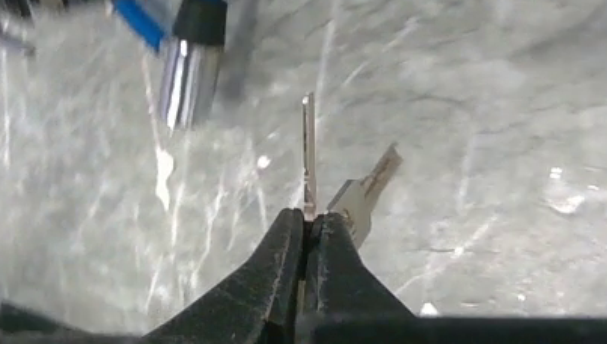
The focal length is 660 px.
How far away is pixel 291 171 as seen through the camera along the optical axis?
0.31 m

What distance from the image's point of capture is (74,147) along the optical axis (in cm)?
43.7

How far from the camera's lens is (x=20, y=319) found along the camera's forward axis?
548 millimetres

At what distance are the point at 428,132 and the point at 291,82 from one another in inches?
2.88

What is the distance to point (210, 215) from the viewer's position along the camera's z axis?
1.174 ft

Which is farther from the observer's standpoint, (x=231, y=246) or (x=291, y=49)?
(x=231, y=246)

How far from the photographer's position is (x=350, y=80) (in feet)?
0.90

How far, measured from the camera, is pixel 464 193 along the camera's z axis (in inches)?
9.82

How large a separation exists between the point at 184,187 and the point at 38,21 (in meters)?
0.17

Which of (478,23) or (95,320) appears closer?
(478,23)

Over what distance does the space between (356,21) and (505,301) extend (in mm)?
125

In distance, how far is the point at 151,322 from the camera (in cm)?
42.2

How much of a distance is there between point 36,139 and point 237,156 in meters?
0.21

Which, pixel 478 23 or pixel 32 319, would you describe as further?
pixel 32 319

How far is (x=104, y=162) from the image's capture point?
1.367 feet

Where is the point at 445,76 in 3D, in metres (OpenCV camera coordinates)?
(0.054, -0.036, 0.244)

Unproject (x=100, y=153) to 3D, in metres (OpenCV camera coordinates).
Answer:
(-0.127, -0.012, 0.418)

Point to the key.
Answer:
[308,151]
